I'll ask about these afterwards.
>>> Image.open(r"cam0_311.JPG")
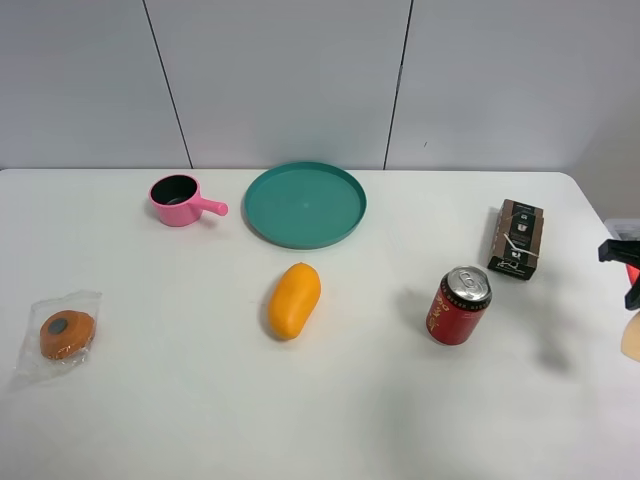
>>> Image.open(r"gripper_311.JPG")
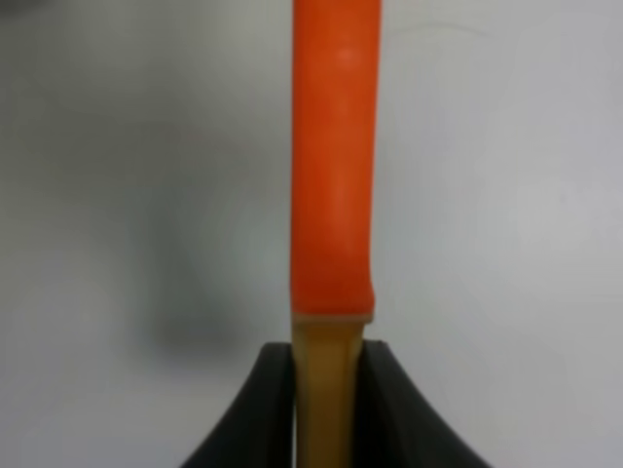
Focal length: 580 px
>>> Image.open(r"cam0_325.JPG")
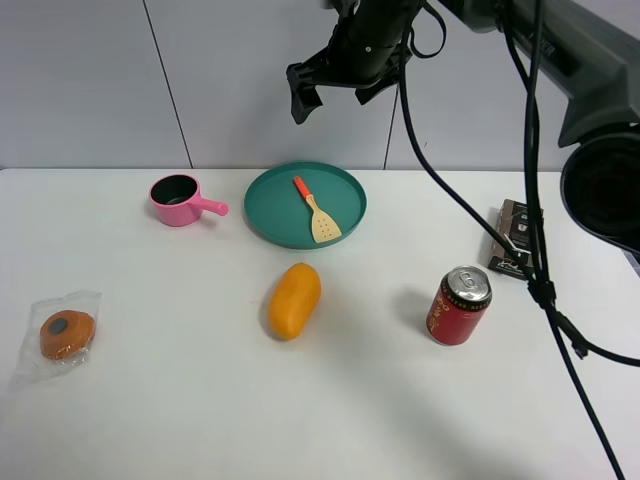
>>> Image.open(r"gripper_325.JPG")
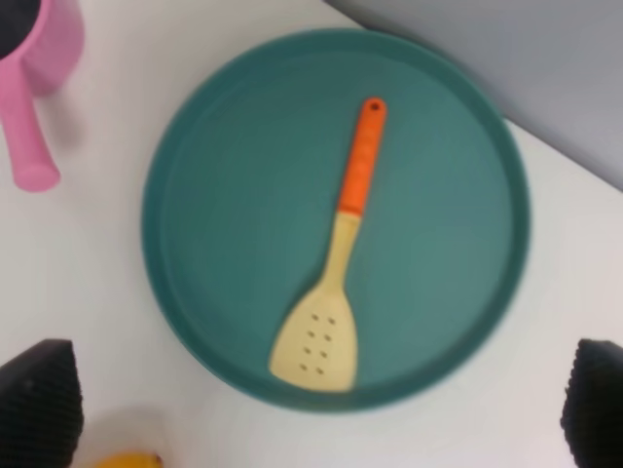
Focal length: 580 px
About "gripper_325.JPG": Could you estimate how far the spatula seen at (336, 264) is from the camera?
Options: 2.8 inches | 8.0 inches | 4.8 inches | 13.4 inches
13.4 inches

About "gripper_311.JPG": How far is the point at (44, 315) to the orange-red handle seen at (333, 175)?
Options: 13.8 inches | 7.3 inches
7.3 inches

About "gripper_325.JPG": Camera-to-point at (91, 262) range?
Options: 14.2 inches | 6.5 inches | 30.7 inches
14.2 inches

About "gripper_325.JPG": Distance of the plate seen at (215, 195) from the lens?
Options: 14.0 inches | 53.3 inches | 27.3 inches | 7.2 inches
14.0 inches

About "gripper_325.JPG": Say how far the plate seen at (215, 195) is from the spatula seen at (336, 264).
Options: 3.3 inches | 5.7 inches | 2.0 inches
3.3 inches

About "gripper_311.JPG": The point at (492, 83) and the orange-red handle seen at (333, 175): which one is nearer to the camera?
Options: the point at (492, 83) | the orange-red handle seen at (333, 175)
the orange-red handle seen at (333, 175)

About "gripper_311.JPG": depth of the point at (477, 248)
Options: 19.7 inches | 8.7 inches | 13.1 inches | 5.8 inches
8.7 inches

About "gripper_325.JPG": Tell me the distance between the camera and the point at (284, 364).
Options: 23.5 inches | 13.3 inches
13.3 inches

